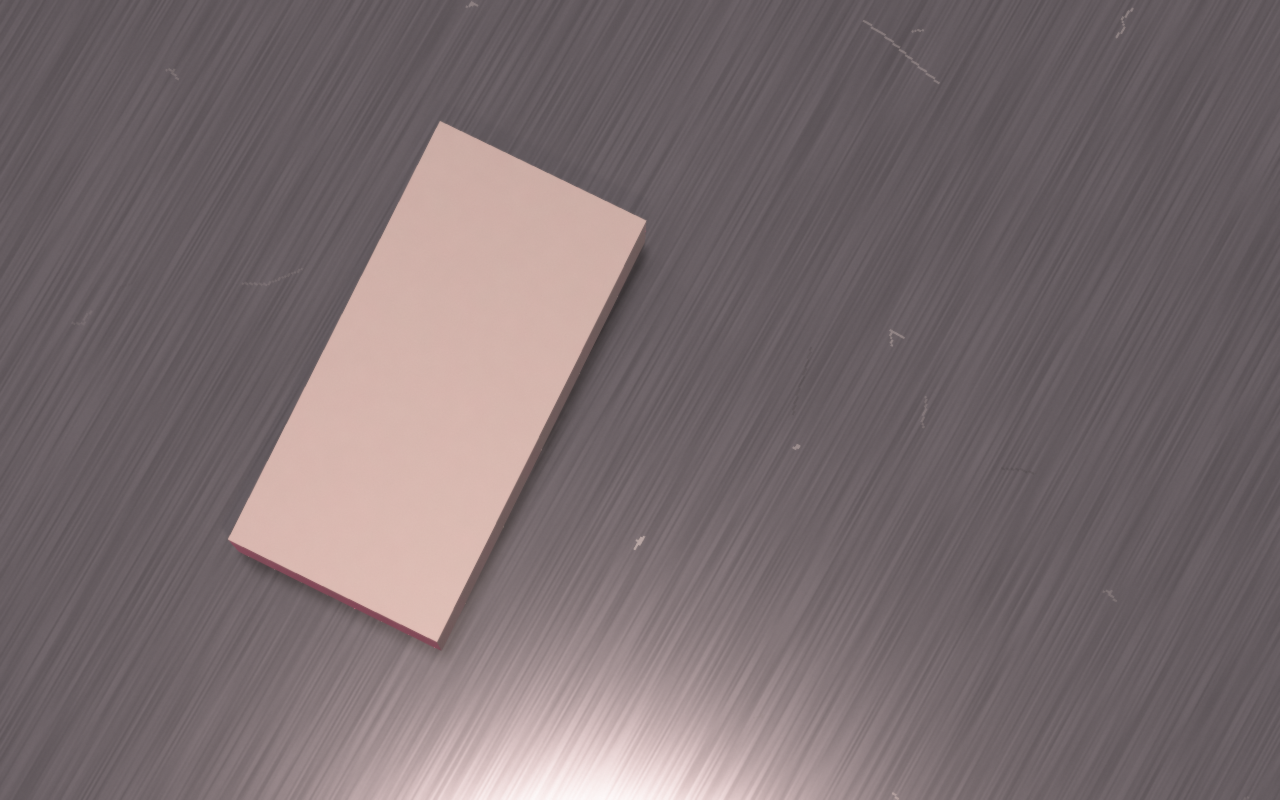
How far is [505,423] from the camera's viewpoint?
84.9 centimetres

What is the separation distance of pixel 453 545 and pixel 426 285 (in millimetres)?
57

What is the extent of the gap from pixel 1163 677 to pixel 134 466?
23.3 centimetres

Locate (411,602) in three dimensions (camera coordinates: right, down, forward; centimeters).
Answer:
(-4.9, 4.3, 84.3)

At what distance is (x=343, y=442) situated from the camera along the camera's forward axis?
0.848 meters

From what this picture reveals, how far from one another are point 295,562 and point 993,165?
0.181 m

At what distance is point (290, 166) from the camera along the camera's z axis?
0.882 m

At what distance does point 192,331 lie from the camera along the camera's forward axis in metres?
0.877

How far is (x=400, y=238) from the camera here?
2.803 feet

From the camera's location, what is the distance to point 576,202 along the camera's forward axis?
0.856m

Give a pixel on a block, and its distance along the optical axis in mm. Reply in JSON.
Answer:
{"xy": [439, 385], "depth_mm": 850}

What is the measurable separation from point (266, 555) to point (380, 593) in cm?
2.6

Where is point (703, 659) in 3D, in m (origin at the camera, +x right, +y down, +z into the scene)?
(0.014, 0.057, 0.868)

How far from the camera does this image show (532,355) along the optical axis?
0.851m

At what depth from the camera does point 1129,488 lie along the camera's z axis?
87.4 cm
